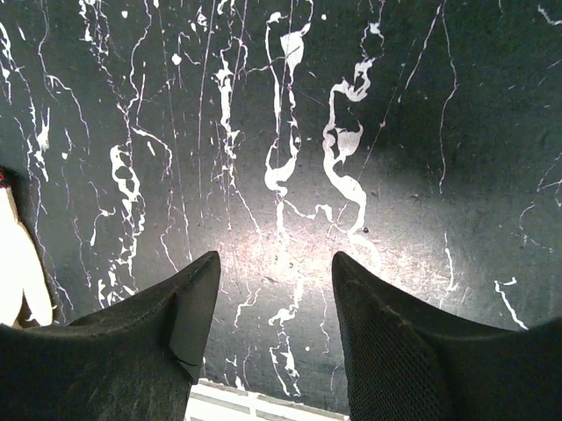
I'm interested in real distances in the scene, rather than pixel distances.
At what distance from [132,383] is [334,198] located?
165 mm

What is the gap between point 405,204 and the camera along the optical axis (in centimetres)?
19.8

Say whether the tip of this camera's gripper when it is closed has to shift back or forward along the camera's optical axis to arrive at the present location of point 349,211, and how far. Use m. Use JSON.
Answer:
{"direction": "forward", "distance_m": 0.061}

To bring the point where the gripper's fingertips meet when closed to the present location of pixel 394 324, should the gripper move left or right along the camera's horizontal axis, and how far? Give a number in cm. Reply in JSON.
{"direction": "right", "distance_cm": 2.6}

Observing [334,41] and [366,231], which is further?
[366,231]

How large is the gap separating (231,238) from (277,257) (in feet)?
0.119

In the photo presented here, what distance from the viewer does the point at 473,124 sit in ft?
0.573

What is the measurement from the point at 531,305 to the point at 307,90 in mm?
174

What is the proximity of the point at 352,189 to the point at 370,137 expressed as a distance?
0.032 m

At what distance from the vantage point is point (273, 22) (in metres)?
0.196

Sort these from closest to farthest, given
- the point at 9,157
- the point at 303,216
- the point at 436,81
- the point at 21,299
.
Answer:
the point at 436,81, the point at 303,216, the point at 9,157, the point at 21,299

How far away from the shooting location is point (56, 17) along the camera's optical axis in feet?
0.812

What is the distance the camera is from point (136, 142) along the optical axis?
0.830ft

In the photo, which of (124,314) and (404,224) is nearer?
(124,314)

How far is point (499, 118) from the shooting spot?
0.557ft

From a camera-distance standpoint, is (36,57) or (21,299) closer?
(36,57)

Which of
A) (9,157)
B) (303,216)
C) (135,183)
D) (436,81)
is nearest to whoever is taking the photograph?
(436,81)

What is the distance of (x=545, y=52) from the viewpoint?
0.514 ft

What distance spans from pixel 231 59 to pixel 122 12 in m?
0.087

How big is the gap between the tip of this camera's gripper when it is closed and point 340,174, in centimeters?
8.1

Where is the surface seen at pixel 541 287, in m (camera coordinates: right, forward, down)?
(0.140, 0.184, 0.039)

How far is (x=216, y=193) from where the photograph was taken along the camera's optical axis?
240mm

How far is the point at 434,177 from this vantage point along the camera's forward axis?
0.617 feet

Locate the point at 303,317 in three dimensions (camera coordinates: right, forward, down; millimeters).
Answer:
(15, 244, 73)

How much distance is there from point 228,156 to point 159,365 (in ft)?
0.555

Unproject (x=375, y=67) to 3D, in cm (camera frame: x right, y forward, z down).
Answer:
(5.0, 18.4, -7.9)

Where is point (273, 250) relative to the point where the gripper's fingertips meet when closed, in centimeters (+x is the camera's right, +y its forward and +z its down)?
(-0.3, 8.8, 0.5)
